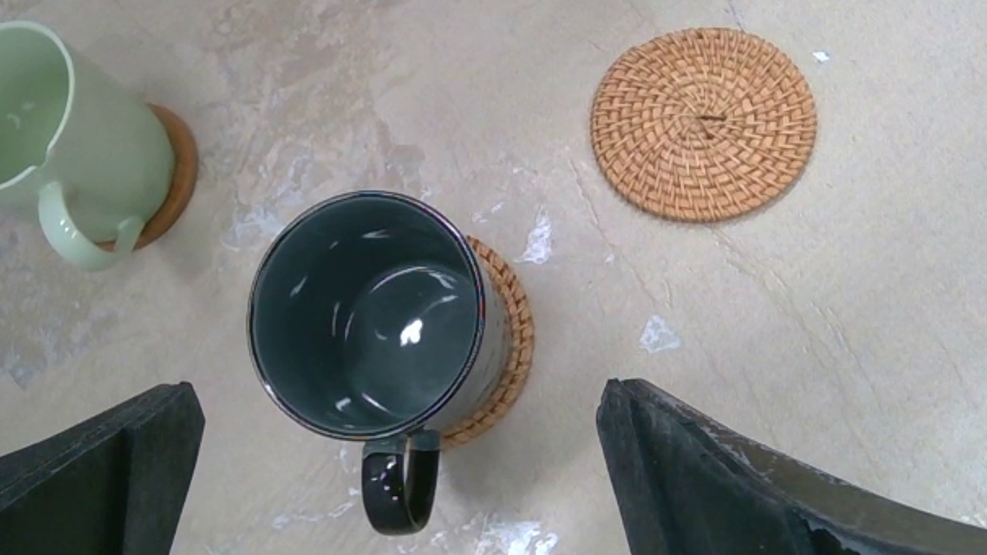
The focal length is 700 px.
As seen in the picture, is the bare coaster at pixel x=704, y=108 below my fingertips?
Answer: no
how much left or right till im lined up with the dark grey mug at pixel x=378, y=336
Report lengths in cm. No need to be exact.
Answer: 2 cm left
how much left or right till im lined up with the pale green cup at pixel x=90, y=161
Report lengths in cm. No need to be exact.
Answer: 15 cm left
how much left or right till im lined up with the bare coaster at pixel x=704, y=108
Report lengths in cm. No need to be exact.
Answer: 13 cm right
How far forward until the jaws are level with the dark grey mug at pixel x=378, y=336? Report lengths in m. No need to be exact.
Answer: 0.12 m
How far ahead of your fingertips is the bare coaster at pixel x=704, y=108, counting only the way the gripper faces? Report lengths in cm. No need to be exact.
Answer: 20 cm
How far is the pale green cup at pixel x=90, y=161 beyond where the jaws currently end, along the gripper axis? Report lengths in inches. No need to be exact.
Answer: 7 in
